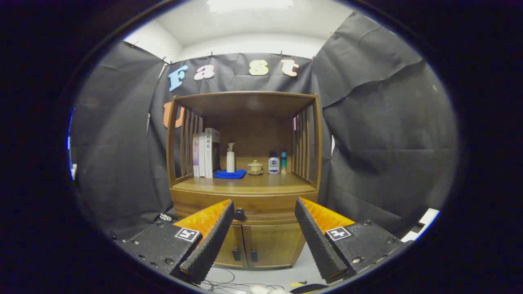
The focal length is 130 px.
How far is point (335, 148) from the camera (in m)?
1.03
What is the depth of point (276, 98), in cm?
47.0
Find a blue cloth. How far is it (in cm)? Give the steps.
Pixel: (222, 174)
Endpoints: (214, 174), (245, 174)
Size in the image = 245 - 214 = 31 px
Real size ≈ 15.3 cm
Depth = focal length * real size / size in the image = 130 * 15.3 / 31 = 64.2 cm
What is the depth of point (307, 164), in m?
0.55
